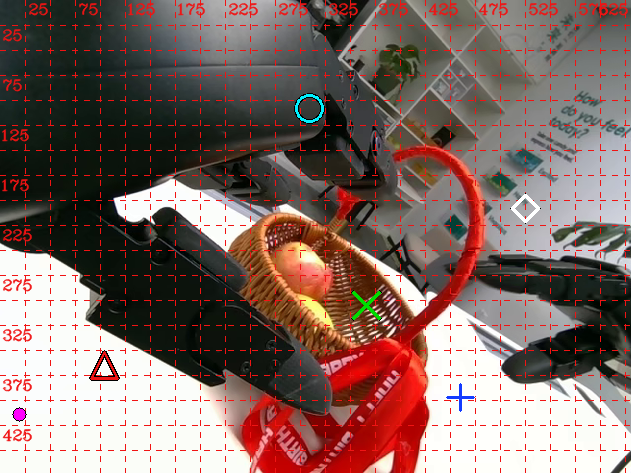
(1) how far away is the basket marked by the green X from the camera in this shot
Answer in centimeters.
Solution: 41.6 cm
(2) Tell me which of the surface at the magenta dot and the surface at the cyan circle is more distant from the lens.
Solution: the surface at the magenta dot
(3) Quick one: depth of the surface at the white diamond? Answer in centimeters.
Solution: 309.4 cm
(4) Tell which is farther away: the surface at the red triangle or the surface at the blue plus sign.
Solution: the surface at the blue plus sign
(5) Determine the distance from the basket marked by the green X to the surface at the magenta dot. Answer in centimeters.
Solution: 30.1 cm
